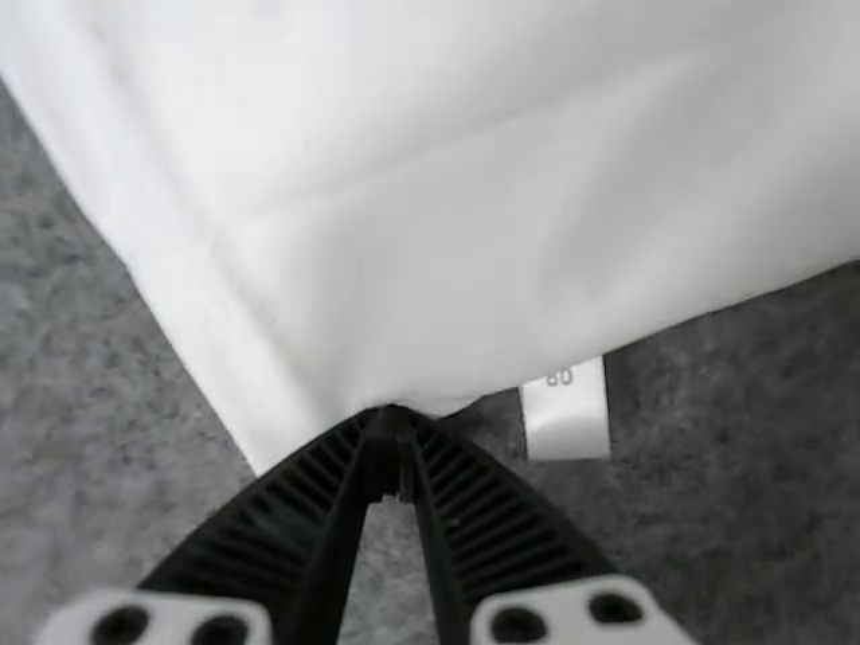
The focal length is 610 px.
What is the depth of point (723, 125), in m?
0.10
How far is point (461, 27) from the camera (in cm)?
9.8
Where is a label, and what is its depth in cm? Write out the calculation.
Pixel: (563, 403)
Opposite edges: (524, 414), (607, 407)
Apparent span = √((607 - 524)² + (414 - 407)²) = 83 px
True span ≈ 1.6 cm
Depth = focal length × true span / apparent span = 610 × 1.6 / 83 = 11.8 cm
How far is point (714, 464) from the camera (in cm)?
12.4
